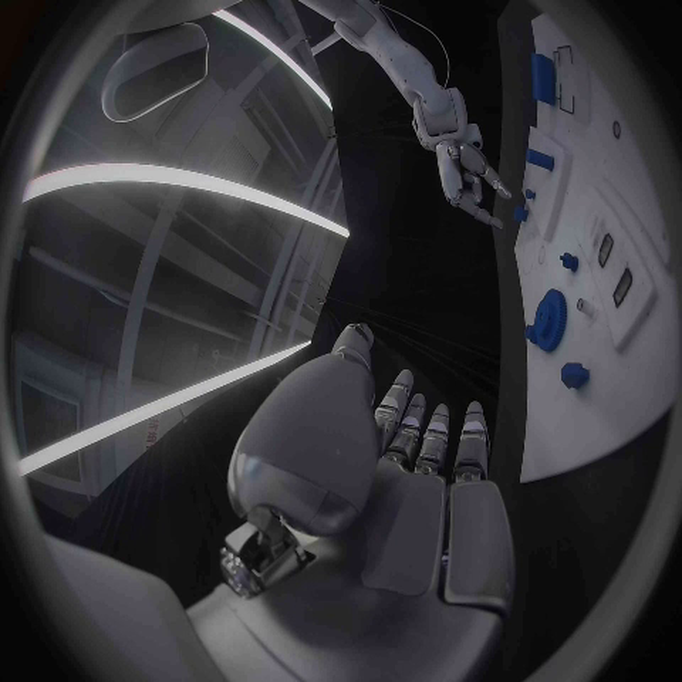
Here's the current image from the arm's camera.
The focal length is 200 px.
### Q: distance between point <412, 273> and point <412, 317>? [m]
0.25

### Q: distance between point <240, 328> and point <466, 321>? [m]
2.23

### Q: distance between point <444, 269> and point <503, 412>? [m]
1.03

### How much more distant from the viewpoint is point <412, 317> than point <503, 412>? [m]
0.93

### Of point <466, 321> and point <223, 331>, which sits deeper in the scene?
point <223, 331>

